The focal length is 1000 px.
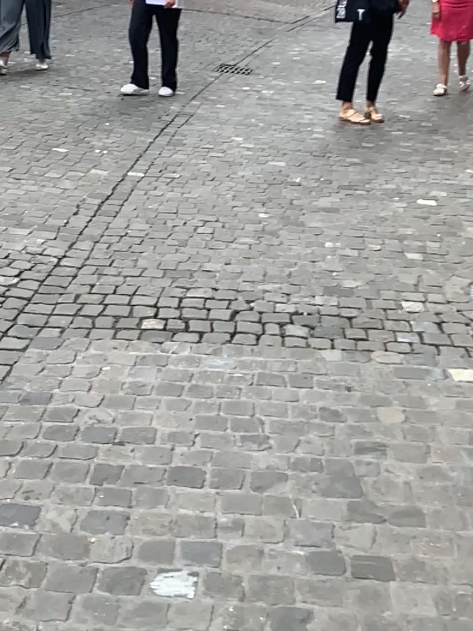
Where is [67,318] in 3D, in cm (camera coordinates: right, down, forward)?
(-59, 1, 356)

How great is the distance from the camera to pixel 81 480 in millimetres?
2601

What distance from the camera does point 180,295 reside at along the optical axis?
382cm

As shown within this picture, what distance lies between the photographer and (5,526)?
2405 mm

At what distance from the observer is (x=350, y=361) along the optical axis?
3.36m

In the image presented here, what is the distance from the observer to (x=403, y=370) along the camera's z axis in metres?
3.31

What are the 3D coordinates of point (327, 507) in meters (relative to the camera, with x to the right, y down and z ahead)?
(0.22, 0.47, 2.54)

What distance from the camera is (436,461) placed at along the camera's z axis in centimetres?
277

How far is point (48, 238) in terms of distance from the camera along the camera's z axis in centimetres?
435

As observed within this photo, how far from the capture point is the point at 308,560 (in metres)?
2.34

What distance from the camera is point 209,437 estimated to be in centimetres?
283

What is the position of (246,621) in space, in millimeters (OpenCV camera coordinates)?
(23, 620, 2137)
